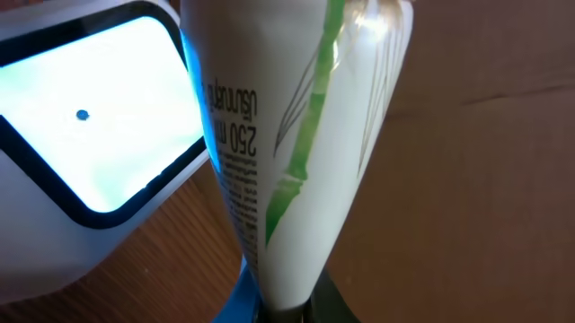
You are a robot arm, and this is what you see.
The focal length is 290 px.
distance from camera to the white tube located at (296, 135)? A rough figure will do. 6 cm.
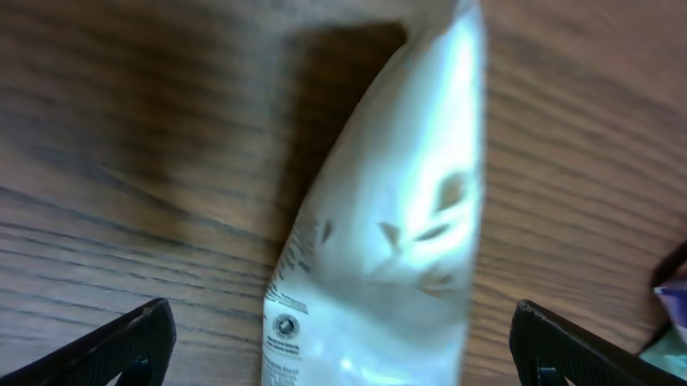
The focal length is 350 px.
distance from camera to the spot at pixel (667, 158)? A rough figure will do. 19 cm.
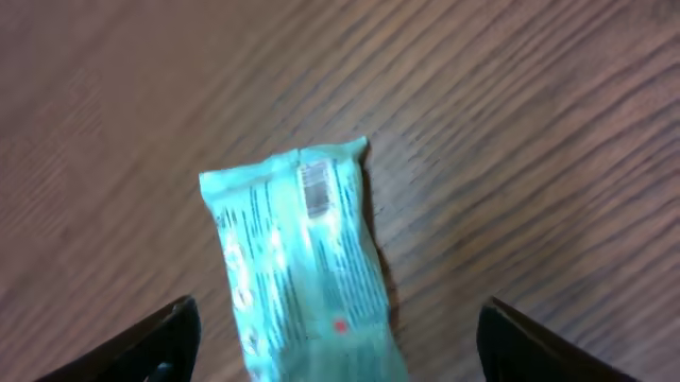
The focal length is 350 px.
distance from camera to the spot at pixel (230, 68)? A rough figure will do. 19 cm.
